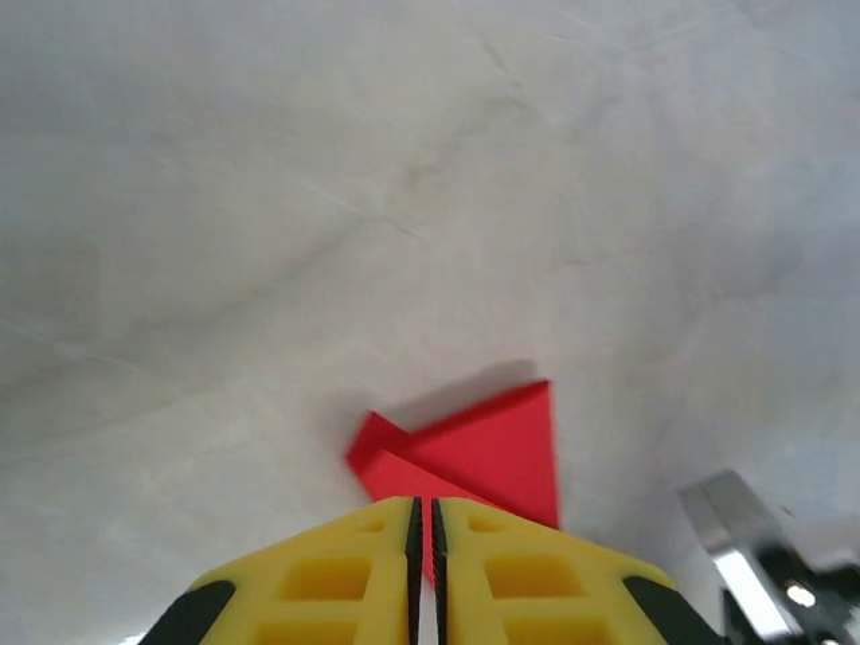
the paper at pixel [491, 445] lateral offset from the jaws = right 2.2cm
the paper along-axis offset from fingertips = 7.1cm
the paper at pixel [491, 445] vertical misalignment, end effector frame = down 4.0cm
